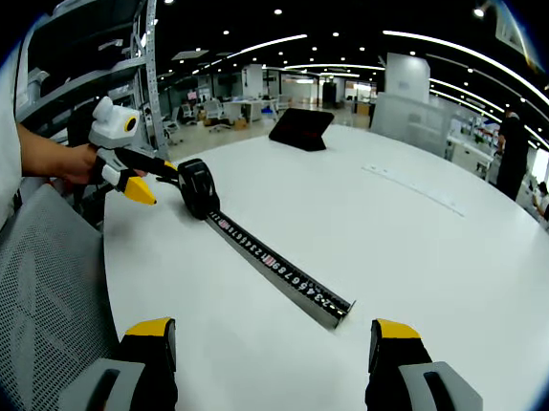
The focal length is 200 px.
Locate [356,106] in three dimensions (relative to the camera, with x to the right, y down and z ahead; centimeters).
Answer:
(228.7, -283.3, 490.5)

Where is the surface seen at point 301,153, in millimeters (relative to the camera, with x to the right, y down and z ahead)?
(77, -148, 557)

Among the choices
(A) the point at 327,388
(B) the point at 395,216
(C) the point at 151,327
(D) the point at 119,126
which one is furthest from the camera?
(B) the point at 395,216

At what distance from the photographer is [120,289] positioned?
7.50 inches

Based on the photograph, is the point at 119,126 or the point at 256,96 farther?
the point at 256,96

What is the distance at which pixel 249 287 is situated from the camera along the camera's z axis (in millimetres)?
203

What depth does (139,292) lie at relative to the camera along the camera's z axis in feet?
0.62

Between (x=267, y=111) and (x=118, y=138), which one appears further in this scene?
(x=267, y=111)

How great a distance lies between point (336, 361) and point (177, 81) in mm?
6465

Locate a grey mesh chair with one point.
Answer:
(36, 293)

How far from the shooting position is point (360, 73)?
4715 millimetres

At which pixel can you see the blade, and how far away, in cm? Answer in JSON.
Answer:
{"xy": [271, 265], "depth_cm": 21.7}

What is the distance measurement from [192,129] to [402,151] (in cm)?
487.6

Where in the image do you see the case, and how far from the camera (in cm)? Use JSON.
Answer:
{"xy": [198, 186], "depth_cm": 29.1}

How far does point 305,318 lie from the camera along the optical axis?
16.8 centimetres

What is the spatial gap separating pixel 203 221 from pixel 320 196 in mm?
205

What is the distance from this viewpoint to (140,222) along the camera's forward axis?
0.32 meters

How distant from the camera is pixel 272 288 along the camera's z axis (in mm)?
201

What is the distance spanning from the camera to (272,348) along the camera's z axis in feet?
0.47

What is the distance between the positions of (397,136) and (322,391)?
1202 millimetres
